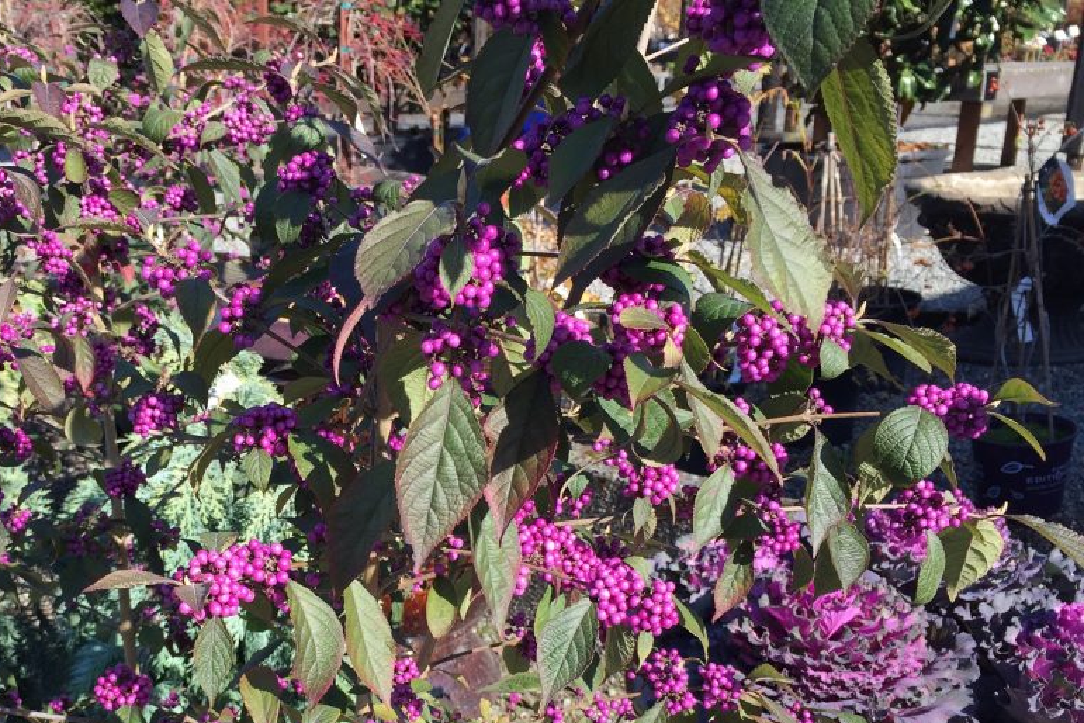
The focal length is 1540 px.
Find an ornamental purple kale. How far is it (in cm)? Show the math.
Pixel: (852, 650)
Opposite edges: (737, 618), (968, 684)
Size in pixels = √((968 - 737)² + (684 - 618)²) = 240 px
True size ≈ 19.5 cm
Depth = focal length × true size / size in pixels = 1540 × 19.5 / 240 = 125.1 cm
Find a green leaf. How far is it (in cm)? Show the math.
Pixel: (439, 470)
Opposite edges: (416, 573), (457, 381)
Size in pixels = √((457 - 416)² + (573 - 381)²) = 196 px
True size ≈ 8.4 cm
Depth = focal length × true size / size in pixels = 1540 × 8.4 / 196 = 66.0 cm
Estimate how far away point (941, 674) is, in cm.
127.1
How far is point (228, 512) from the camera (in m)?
1.61
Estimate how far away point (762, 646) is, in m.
1.28
